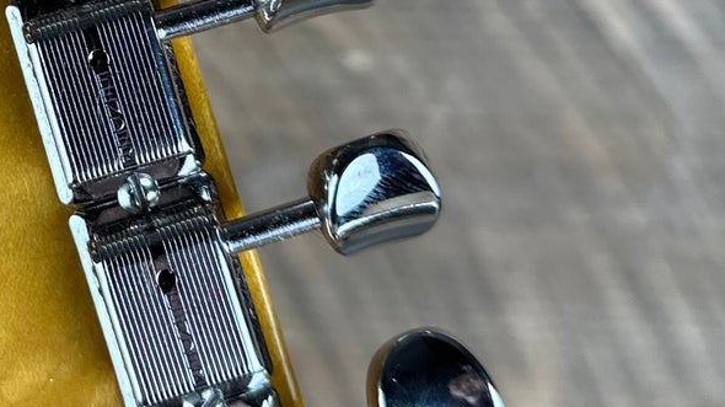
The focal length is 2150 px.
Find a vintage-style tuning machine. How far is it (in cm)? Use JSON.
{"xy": [203, 285], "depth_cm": 23.7}
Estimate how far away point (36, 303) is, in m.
0.242
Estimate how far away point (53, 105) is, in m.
0.233
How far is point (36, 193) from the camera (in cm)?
24.2
